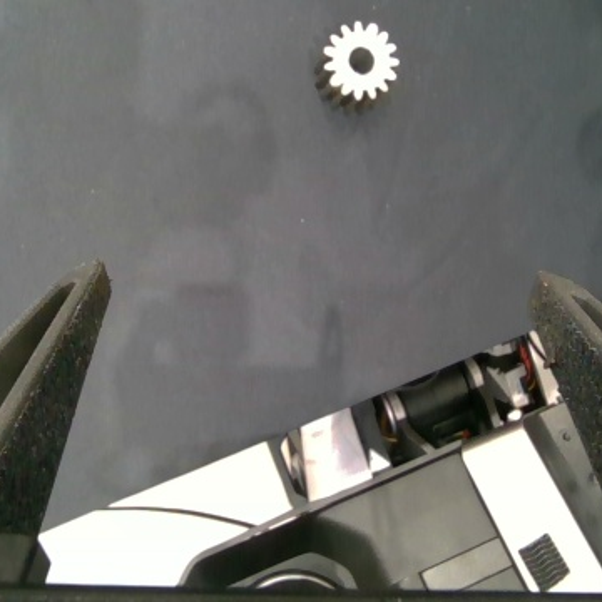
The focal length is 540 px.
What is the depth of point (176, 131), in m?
0.310
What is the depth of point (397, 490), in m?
0.382
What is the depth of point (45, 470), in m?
0.092
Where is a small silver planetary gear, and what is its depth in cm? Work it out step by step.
Position in the image: (358, 74)
Edge pixels: (326, 57), (393, 72)
Size in the image = √((393 - 326)² + (72 - 57)²) = 69 px
Actual size ≈ 3.8 cm
Depth = focal length × actual size / size in the image = 540 × 3.8 / 69 = 29.7 cm
